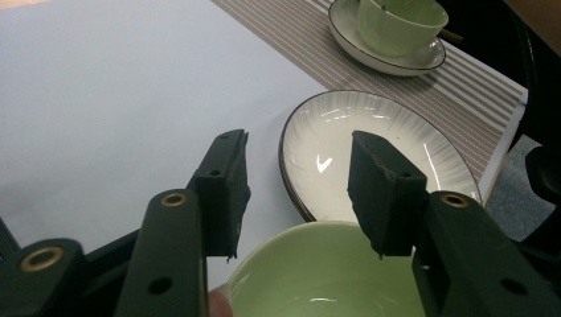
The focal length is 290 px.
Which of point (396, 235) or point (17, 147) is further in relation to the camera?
point (17, 147)

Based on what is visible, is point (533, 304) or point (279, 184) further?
point (279, 184)

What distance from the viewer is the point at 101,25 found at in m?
0.33

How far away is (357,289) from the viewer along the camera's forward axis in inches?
6.28

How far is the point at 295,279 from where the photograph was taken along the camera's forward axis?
5.96 inches

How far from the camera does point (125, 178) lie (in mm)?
228

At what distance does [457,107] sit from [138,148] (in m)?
0.40

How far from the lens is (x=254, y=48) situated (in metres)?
0.37

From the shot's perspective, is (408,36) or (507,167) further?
(507,167)

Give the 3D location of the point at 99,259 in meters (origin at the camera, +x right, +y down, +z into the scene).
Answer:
(-0.042, 0.023, 0.066)

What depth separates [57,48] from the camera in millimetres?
293

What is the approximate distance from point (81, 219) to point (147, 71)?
6.60 inches

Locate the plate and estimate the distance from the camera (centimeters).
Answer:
[330, 180], 25.7 centimeters

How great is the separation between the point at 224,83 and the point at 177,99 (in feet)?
0.18

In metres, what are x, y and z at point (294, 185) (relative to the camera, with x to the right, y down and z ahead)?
(0.012, 0.022, 0.232)

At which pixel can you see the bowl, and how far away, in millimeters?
(331, 278), 158 millimeters

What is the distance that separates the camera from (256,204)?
0.788 feet

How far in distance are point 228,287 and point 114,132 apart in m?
0.19

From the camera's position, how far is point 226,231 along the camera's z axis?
0.08 metres
